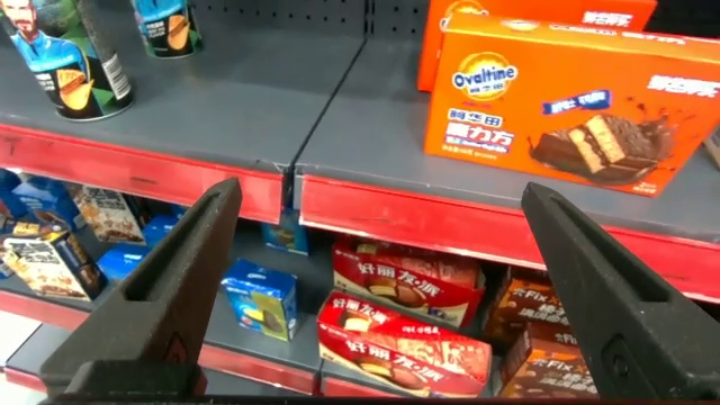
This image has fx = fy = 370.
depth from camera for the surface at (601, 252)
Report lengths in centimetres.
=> The surface at (601, 252) is at a depth of 9.1 centimetres.
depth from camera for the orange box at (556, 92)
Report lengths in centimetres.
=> The orange box at (556, 92) is at a depth of 24.7 centimetres.
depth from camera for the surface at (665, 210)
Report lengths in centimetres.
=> The surface at (665, 210) is at a depth of 26.5 centimetres.
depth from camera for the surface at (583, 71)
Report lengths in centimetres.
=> The surface at (583, 71) is at a depth of 23.3 centimetres.
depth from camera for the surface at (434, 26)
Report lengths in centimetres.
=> The surface at (434, 26) is at a depth of 34.6 centimetres.
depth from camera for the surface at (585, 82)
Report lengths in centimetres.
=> The surface at (585, 82) is at a depth of 23.7 centimetres.
